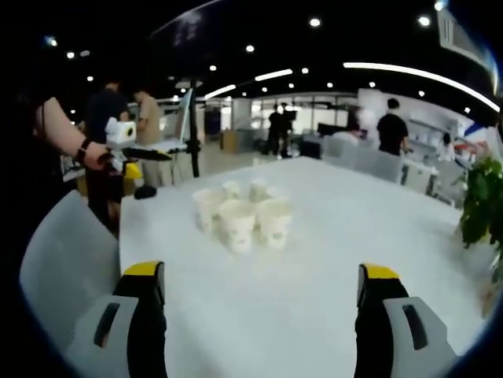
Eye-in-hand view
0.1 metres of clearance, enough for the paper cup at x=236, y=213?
Yes.
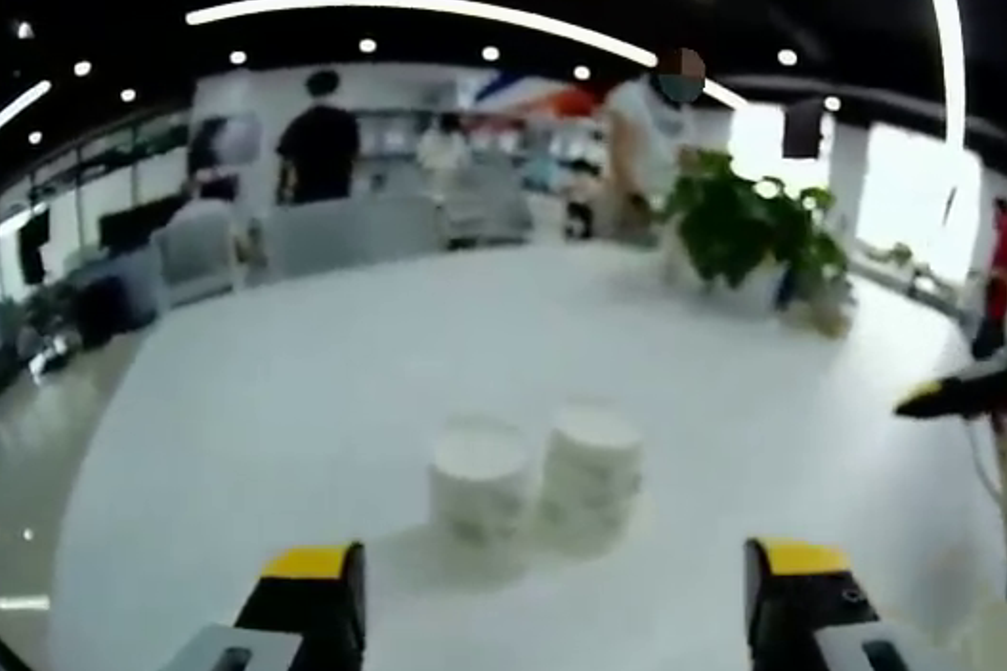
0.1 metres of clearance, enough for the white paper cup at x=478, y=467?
Yes.
